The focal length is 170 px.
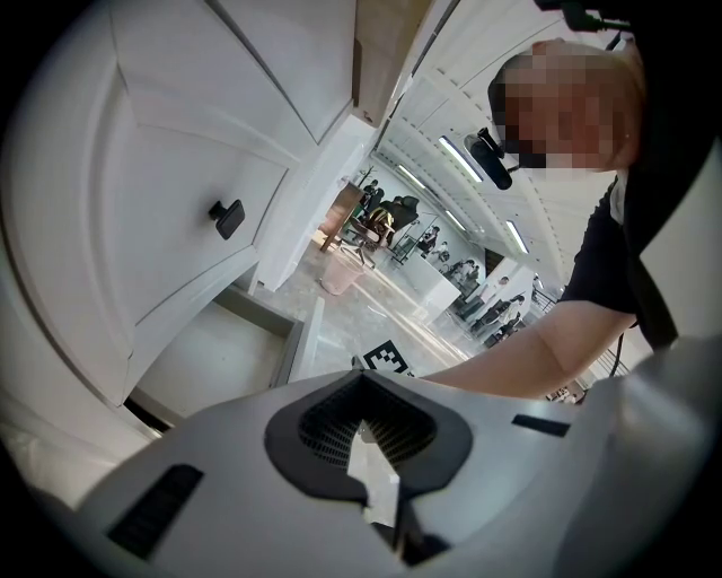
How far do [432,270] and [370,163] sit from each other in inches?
170.51

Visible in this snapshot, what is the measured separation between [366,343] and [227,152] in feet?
3.49

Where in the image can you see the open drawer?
(243, 351)

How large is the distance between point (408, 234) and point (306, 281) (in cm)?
470.7

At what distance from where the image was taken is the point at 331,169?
62.3 cm

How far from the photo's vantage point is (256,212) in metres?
0.19

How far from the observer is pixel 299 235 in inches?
29.40

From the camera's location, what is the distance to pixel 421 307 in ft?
8.63

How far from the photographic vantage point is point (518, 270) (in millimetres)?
4642

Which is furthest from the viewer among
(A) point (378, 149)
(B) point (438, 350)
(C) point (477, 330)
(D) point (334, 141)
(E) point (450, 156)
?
(A) point (378, 149)

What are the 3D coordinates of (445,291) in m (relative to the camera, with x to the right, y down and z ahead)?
(1.862, 0.064, 3.565)

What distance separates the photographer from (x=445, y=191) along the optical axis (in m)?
5.20

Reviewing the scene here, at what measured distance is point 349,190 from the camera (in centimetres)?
152.0

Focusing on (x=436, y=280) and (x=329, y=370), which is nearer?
(x=329, y=370)

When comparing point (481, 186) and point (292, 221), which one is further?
point (481, 186)

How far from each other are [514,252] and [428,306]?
4712mm

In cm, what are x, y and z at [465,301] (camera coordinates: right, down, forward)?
(364.9, 45.9, 542.8)

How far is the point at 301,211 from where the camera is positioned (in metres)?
0.70
